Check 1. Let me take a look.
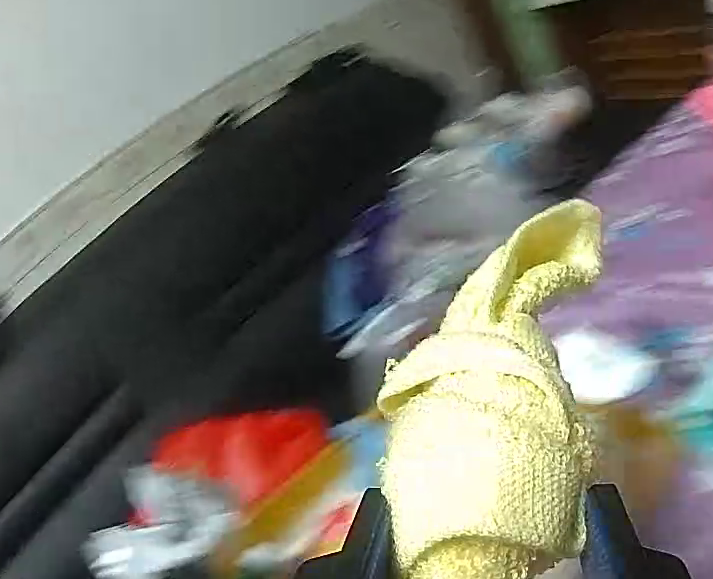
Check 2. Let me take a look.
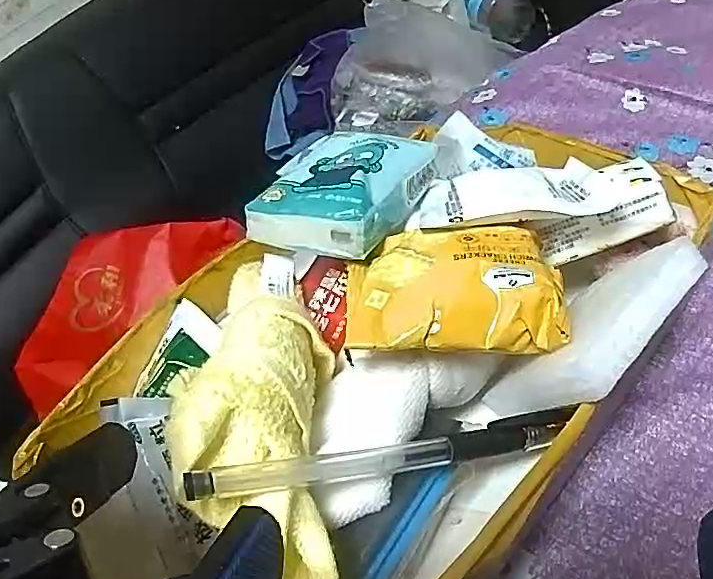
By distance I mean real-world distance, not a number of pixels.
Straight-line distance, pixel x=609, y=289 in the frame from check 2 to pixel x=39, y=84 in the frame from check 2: 4 feet.
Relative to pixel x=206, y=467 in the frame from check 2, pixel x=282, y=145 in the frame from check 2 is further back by 3 feet.
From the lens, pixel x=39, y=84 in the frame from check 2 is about 3 feet away.
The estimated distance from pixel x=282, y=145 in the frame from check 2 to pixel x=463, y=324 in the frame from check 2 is 3 feet.
